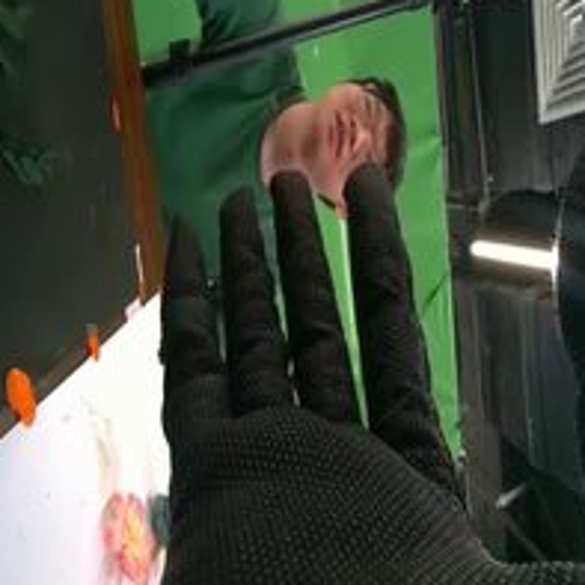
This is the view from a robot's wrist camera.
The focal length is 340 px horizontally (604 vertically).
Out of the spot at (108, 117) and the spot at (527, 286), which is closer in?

The spot at (108, 117).

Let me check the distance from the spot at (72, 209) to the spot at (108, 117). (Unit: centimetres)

11.4 cm.

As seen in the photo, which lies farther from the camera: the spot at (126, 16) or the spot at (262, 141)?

The spot at (262, 141).

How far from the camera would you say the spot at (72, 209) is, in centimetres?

26.2 cm.

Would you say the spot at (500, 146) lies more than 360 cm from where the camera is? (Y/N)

N.

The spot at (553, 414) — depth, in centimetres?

249.8 cm.

